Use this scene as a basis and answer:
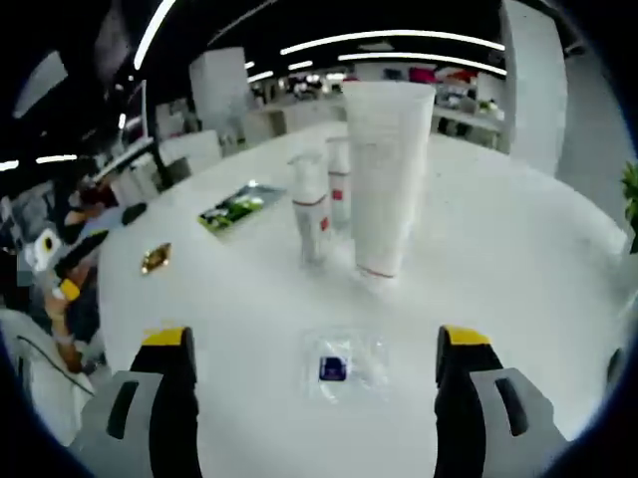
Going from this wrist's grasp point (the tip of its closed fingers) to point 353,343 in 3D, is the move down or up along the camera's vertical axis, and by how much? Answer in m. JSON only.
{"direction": "down", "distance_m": 0.037}

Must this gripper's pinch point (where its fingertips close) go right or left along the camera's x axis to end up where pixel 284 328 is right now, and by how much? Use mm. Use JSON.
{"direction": "left", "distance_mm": 43}

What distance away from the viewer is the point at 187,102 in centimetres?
334.0

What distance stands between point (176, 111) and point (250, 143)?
2.306 metres

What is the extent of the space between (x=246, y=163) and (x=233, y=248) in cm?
40.8

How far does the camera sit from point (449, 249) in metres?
0.238

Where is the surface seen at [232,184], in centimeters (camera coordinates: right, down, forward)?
(-20.7, -13.2, 48.0)

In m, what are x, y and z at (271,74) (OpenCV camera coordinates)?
(-1.095, -3.969, 3.880)

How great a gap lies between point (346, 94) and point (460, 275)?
222 millimetres

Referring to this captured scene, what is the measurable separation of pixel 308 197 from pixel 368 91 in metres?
0.112

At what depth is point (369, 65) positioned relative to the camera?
11.326 ft

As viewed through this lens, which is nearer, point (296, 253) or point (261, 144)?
point (296, 253)

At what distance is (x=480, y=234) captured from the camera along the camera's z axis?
0.820 feet

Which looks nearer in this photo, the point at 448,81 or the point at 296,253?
the point at 296,253

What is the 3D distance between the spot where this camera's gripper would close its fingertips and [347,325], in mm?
65

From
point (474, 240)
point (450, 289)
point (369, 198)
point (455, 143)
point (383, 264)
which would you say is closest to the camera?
point (369, 198)

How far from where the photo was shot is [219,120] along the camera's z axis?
11.138 feet

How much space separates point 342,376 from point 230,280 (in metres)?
0.172

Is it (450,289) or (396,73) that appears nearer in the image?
(450,289)

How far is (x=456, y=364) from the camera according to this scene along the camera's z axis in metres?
0.062

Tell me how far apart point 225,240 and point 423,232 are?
11.50 inches

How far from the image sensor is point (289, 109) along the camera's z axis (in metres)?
2.547

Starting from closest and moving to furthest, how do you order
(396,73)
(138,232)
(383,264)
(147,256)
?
1. (383,264)
2. (147,256)
3. (138,232)
4. (396,73)

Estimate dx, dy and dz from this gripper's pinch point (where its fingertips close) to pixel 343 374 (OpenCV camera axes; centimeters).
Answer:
(1.0, 5.7, 2.0)

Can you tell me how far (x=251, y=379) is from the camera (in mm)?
149

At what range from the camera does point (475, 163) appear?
474 mm

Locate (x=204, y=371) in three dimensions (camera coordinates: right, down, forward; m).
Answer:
(-0.108, 0.129, 0.153)
